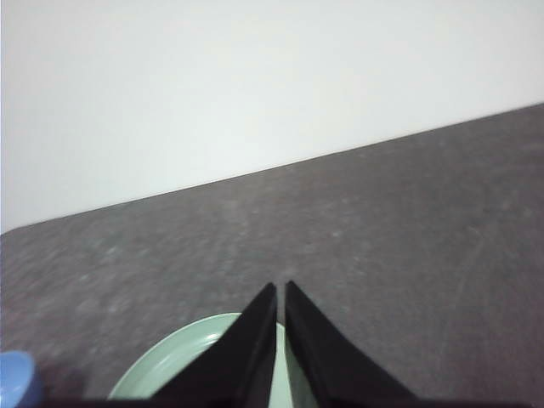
**At what distance from the camera does the green plate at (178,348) appear (centimeters)?**
41.7 cm

**If the gripper were to line up with the green plate, would it shift left or right?**
left

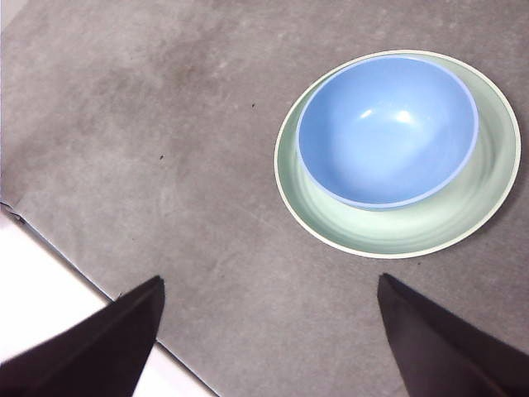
**At what distance from the camera does the blue bowl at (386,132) appear (centimeters)?**
35.6 cm

**If the gripper were to line up with the green plate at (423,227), would it shift left or right?**
right

